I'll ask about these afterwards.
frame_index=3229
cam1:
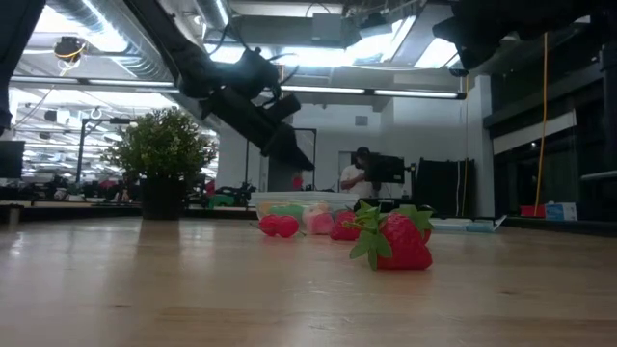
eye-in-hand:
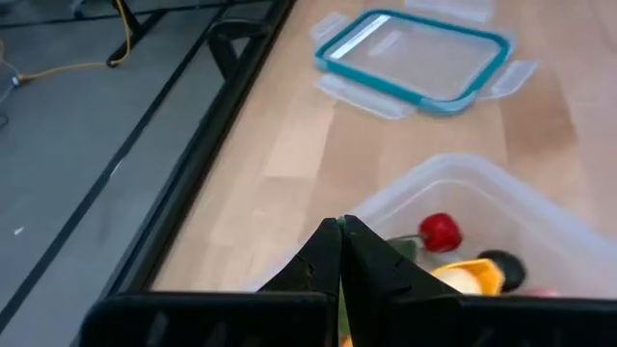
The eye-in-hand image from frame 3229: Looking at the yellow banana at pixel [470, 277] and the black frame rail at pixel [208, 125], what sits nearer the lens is the yellow banana.
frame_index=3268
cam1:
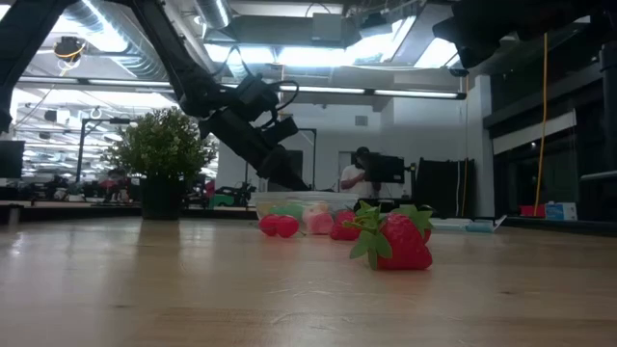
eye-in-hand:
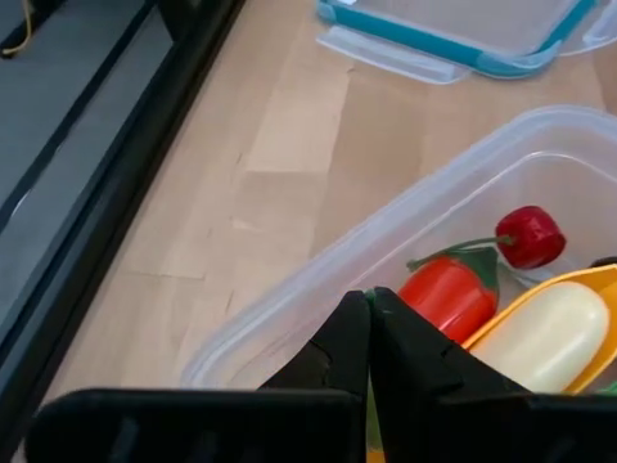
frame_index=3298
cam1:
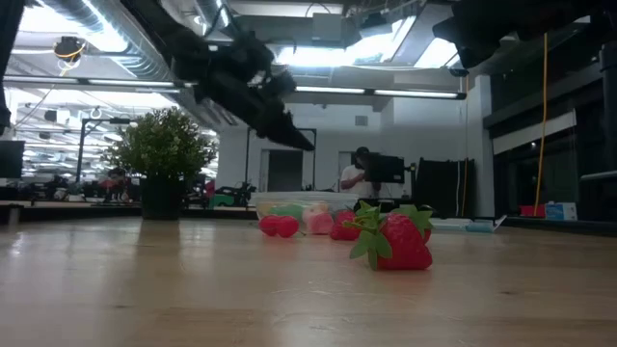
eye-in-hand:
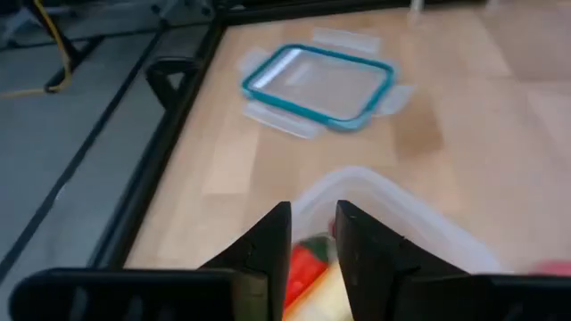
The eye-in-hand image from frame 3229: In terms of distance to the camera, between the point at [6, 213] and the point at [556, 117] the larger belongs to the point at [6, 213].
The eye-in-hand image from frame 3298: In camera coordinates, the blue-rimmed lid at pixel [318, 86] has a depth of 0.349 metres.
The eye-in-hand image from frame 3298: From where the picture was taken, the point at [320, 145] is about 0.299 metres away.
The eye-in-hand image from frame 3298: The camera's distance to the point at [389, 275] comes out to 0.060 metres.
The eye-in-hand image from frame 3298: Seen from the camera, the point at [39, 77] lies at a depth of 2.232 metres.
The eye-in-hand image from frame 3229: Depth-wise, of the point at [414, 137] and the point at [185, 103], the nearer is the point at [414, 137].
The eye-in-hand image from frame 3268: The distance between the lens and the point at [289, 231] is 0.202 metres.
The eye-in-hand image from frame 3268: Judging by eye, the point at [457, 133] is 0.218 metres from the camera.
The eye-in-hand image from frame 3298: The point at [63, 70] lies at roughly 2.219 metres from the camera.
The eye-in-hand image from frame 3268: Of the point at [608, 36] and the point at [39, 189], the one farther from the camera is the point at [39, 189].
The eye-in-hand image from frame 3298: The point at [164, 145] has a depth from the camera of 0.318 metres.
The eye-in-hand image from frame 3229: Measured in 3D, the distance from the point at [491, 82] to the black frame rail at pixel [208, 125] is 0.255 metres.
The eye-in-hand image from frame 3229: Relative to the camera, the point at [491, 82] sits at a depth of 0.267 metres.
